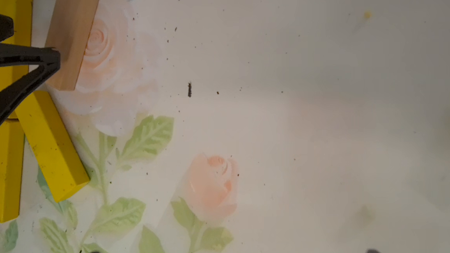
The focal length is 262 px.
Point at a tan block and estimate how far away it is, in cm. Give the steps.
Pixel: (74, 29)
Endpoints: (49, 26), (89, 36)
Size in the image = sqrt((89 - 49)^2 + (36 - 26)^2) = 41 px
Actual size ≈ 3.7 cm
Depth = focal length * actual size / size in the image = 262 * 3.7 / 41 = 23.6 cm
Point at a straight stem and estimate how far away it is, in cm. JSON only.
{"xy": [3, 171], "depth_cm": 24.8}
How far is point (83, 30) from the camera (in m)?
0.230
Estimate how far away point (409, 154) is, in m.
0.157
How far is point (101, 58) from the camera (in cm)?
22.9
